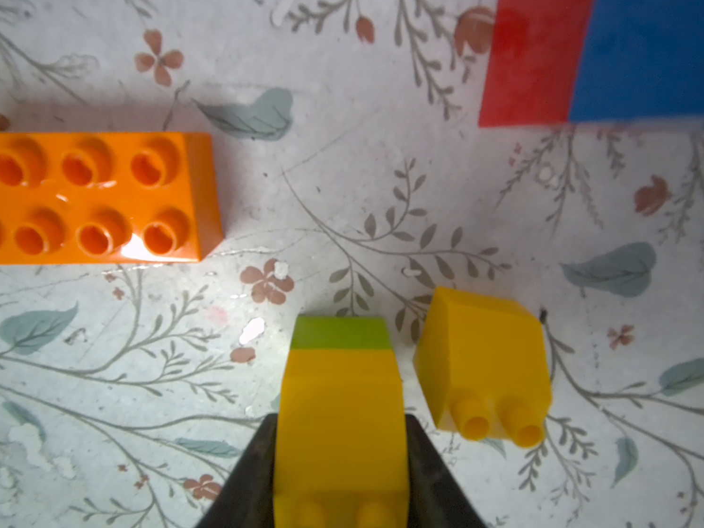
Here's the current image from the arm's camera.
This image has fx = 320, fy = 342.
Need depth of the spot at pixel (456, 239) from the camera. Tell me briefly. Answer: Roughly 4.2 inches from the viewpoint.
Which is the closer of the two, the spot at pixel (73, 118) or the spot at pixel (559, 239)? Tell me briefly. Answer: The spot at pixel (73, 118) is closest.
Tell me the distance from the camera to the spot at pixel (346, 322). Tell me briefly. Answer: 4.2 inches.
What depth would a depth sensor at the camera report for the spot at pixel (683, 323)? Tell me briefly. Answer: That's 4.9 inches.
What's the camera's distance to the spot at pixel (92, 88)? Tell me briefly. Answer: 3.4 inches from the camera.
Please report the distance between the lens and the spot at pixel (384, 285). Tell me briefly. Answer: Somewhere near 4.4 inches.
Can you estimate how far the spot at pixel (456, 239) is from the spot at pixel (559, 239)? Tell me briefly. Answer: About 1.4 inches, straight-line.
